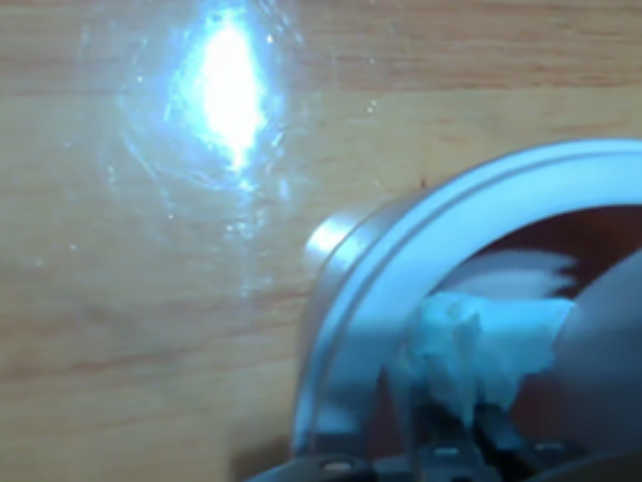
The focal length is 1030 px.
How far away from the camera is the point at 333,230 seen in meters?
0.36

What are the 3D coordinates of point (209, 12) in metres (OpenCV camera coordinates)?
(-0.038, -0.078, 0.351)

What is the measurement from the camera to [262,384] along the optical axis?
1.170ft

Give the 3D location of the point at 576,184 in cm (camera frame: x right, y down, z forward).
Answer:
(4.7, -1.0, 19.3)

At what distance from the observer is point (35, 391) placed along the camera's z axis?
35.2cm

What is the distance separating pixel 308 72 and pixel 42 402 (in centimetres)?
14.5

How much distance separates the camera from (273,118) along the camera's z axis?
35.3 cm

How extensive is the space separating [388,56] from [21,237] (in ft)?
0.46

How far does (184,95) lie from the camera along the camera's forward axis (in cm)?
35.1

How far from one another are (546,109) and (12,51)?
0.18 metres

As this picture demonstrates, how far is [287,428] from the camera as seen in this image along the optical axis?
35.8cm

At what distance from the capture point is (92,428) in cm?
35.4

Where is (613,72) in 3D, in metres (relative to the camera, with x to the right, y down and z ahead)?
(0.101, -0.058, 0.359)

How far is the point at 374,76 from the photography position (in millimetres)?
355

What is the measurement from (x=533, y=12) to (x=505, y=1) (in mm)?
10

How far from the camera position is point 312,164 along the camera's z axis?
13.97 inches

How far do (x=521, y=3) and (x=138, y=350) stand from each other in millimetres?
177

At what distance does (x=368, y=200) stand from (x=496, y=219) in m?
0.16
